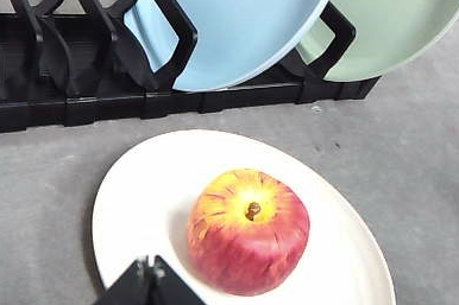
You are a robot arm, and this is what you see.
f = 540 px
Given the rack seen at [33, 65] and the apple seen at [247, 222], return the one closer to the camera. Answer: The apple.
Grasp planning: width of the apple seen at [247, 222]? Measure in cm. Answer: About 6.5 cm.
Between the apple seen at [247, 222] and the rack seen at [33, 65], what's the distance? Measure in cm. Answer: About 17.3 cm.
